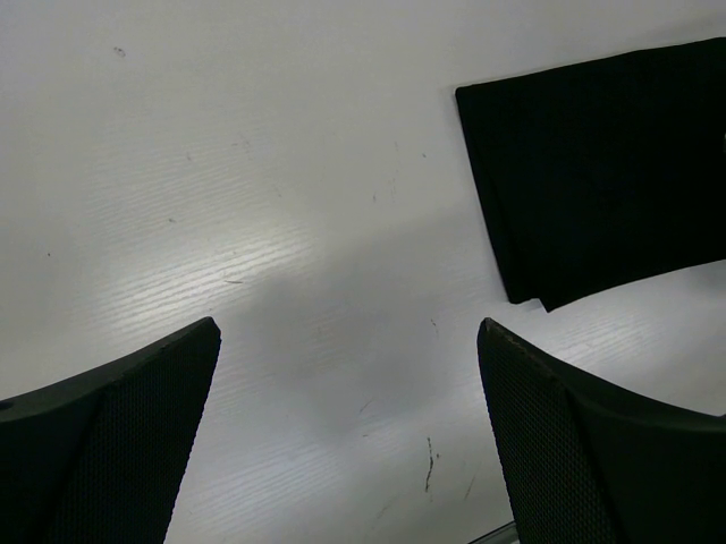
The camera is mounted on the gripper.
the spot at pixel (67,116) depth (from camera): 28.3 centimeters
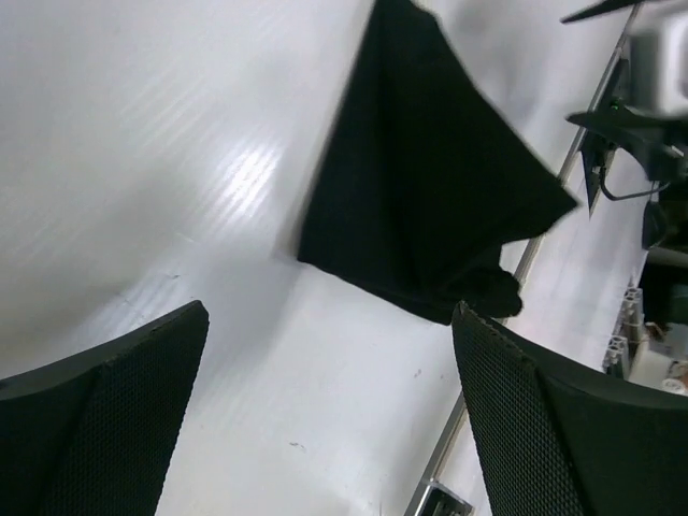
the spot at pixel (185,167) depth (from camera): 16.9 centimeters
